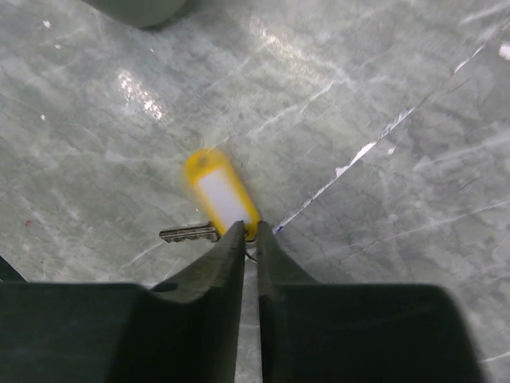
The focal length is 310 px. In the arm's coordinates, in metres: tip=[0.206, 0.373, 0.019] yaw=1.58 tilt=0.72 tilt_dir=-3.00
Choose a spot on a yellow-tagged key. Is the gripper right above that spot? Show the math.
Yellow-tagged key: pixel (213, 179)
Where the gripper would land: (252, 224)
Gap right in the image: about -0.018 m
Gap up in the image: about 0.023 m
Image right, in the arm's axes = (cos(yaw), sin(yaw)) = (cos(1.58), sin(1.58)) = (-0.009, 1.000)
Image up, in the arm's axes = (-sin(yaw), cos(yaw)) = (-1.000, -0.009)
Move = gap right * image right + gap up * image up = -0.018 * (-0.009, 1.000) + 0.023 * (-1.000, -0.009) = (-0.023, -0.018) m
New position = tip + move = (0.206, 0.373) + (-0.023, -0.018) = (0.183, 0.355) m
Length of the move = sqrt((-0.023)^2 + (-0.018)^2) = 0.029 m
Lined up (within 0.02 m)? 0.029 >= 0.02, so no
